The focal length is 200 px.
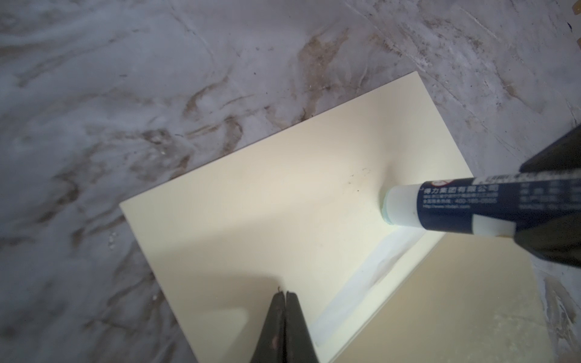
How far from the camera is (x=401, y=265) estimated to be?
0.414 feet

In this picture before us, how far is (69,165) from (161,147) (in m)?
0.034

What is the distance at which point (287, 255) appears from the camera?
0.102m

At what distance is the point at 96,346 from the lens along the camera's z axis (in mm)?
71

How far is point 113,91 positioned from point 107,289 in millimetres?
81

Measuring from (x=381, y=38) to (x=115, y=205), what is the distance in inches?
8.17

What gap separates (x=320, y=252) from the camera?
109mm

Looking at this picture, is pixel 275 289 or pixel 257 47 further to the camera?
pixel 257 47

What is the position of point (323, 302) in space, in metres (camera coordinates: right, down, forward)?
(0.017, 0.059, 0.104)

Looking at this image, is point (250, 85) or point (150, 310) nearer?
point (150, 310)

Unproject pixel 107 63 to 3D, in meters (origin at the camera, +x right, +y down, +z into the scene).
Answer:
(-0.086, -0.052, 0.096)

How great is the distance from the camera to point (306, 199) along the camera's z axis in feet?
0.372

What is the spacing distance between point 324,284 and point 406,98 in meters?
0.145

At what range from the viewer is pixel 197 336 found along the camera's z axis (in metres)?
0.082

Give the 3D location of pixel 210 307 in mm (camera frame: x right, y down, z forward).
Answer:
(-35, 52, 86)

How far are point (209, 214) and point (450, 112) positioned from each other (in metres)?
0.208

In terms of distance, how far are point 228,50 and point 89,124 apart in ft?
0.252

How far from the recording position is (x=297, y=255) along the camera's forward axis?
0.104 metres

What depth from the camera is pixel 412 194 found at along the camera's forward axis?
11.5 cm

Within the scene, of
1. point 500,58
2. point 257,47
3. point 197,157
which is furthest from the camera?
point 500,58

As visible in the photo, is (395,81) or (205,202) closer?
(205,202)

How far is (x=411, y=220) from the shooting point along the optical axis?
0.115 meters

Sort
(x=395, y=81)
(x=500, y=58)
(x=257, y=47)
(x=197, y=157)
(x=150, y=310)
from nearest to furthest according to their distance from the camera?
(x=150, y=310), (x=197, y=157), (x=257, y=47), (x=395, y=81), (x=500, y=58)
